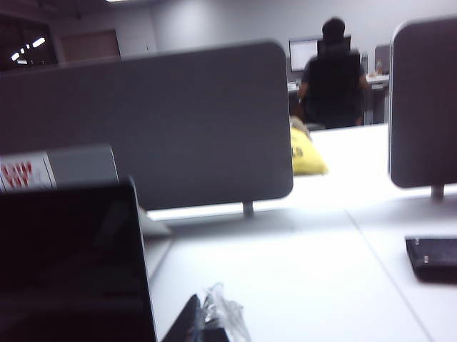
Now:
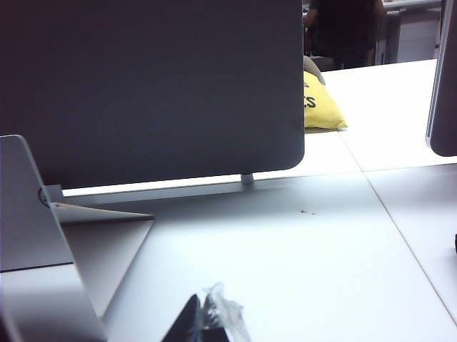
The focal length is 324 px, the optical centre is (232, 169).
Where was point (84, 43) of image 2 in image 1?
[129, 102]
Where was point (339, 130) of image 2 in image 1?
[323, 173]
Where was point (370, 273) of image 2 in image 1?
[341, 266]
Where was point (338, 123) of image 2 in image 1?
[321, 168]
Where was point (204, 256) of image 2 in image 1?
[214, 260]
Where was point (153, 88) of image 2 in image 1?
[177, 135]
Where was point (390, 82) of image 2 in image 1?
[368, 139]
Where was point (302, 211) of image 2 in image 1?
[291, 230]
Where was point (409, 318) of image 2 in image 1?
[368, 291]
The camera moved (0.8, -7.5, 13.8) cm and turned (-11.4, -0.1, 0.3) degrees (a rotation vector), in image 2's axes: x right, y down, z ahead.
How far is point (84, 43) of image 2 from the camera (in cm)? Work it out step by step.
In image 1: (129, 102)
Lens distortion: small
With the camera's turn undone = (129, 102) rotated by (11.4, 0.1, -0.3) degrees = (122, 32)
Shift in x = 122 - 84 = 38 px
Pixels from centre = 122 - 232 = -110 px
Depth = (focal length × move right - pixels from centre × move ahead) / shift = (324 × 0.8 - (-110) × 13.8) / 38 = (259.2 - (-1518)) / 38 = 1777.2 / 38 = 46.8 cm
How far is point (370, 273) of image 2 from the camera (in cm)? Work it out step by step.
In image 1: (341, 266)
Lens distortion: small
With the camera's turn undone = (341, 266) rotated by (11.4, 0.1, -0.3) degrees = (338, 198)
Shift in y = 198 - 273 = -75 px
Pixels from centre = 198 - 169 = 29 px
Depth = (focal length × move down - pixels from centre × move ahead) / shift = (324 × (-7.5) - 29 × 13.8) / (-75) = (-2430 - 400.2) / (-75) = -2830.2 / (-75) = 37.7 cm
